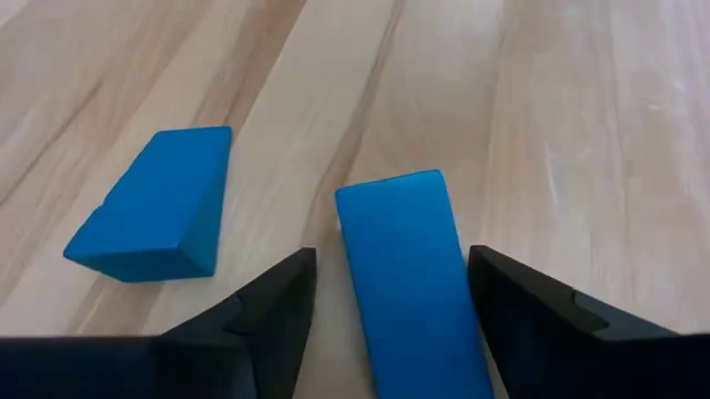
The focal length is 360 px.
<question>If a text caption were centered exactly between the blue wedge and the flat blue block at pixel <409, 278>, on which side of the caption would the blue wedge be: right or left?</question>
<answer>left</answer>
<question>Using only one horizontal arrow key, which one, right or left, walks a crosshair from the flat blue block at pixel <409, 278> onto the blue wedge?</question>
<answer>left</answer>
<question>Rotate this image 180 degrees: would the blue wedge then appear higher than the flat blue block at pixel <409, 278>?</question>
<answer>no</answer>
